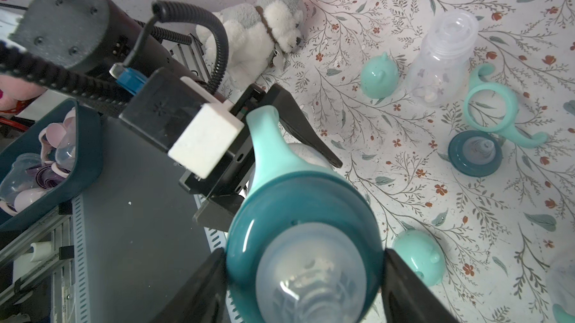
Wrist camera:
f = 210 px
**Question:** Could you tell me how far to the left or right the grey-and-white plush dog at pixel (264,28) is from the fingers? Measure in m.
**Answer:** Left by 0.084 meters.

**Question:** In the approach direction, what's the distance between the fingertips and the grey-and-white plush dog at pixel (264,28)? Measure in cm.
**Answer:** About 42.1 centimeters.

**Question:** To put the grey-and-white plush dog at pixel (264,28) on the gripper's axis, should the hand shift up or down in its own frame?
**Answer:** Up.

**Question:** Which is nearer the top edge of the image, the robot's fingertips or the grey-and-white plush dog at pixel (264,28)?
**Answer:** The grey-and-white plush dog at pixel (264,28).

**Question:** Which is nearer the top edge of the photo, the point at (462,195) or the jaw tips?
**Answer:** The point at (462,195).

